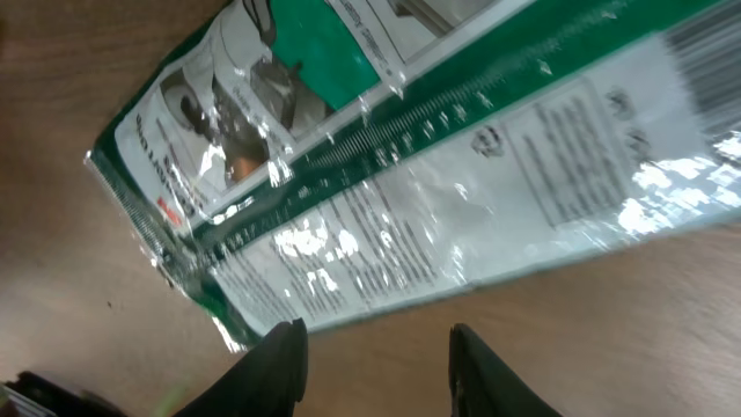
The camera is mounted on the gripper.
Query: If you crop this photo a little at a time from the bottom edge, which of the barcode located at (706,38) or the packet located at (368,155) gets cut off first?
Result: The packet.
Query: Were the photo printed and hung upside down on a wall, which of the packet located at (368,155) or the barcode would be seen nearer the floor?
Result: The barcode.
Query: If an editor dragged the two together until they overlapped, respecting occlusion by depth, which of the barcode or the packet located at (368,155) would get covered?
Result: The packet.
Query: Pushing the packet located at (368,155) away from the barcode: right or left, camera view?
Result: Left.
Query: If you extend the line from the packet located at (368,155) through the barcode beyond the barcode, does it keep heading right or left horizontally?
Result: Right.
